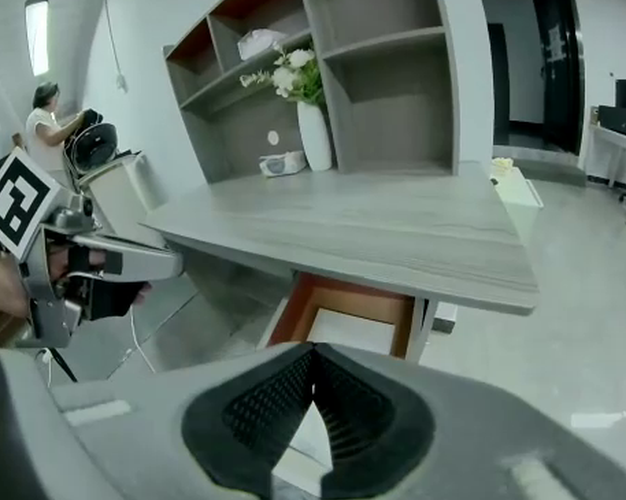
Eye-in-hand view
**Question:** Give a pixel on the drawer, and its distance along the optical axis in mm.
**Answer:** (302,304), 332 mm

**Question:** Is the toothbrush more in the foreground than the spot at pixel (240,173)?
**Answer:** Can't see any toothbrush

